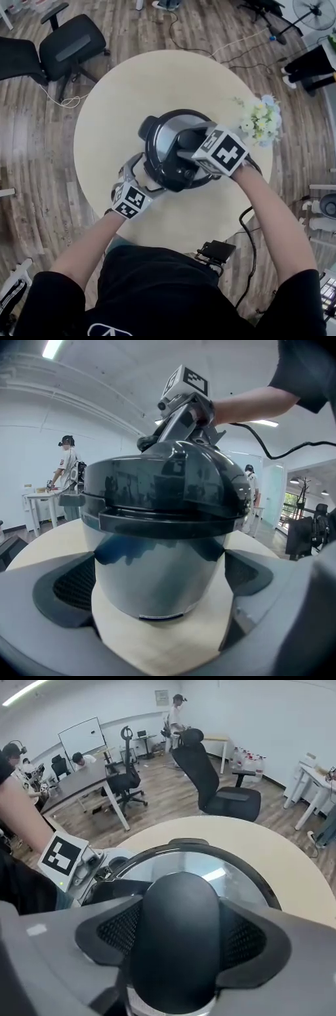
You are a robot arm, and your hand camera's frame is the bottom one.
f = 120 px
Figure out the depth difference between the spot at (131, 822) and the closer spot at (272, 829)
Use a full sentence. With the spot at (272, 829) set to zero depth, the spot at (131, 822) sits at 0.50 m.
I need to know if the spot at (166, 754) is closer than 6.1 m to the camera. yes
What is the Euclidean distance between the spot at (266, 748) and the spot at (131, 822)? Use a full sentence. A straight line from the spot at (266, 748) to the spot at (131, 822) would be 3.04 m long.
Could you tell me how far apart the spot at (91, 788) and the spot at (279, 819) really are? Use a full sentence. The vector from the spot at (91, 788) to the spot at (279, 819) has a length of 2.41 m.
How much greater is the camera distance to the spot at (279, 819) than to the spot at (91, 788)? Use a full sentence. Seen from the camera, the spot at (279, 819) lies further off than the spot at (91, 788) by about 0.36 m.
Looking at this photo, what's the depth of the spot at (266, 748)? Use a full sentence. The estimated depth of the spot at (266, 748) from the camera is 1.57 m.
From the viewpoint of this shot, is the spot at (211, 809) under 2 m away? yes
